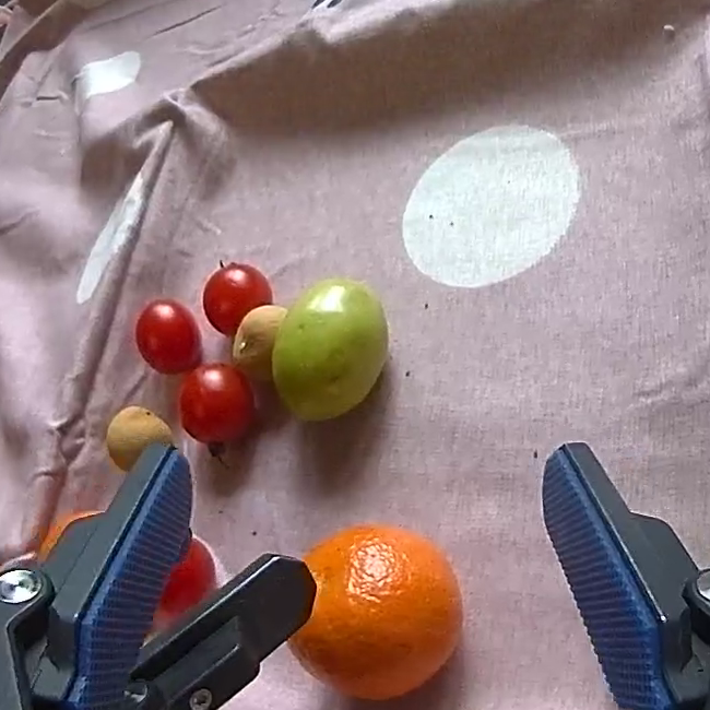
ok so the yellow-green fruit at pixel column 252, row 346 and the orange at pixel column 386, row 617, which one is further away from the camera in this shot
Answer: The yellow-green fruit.
depth of the green fruit at pixel column 331, row 346
Answer: 201 mm.
Judging by the image, how wide do you think the green fruit at pixel column 331, row 346 is?
Answer: 35 mm.
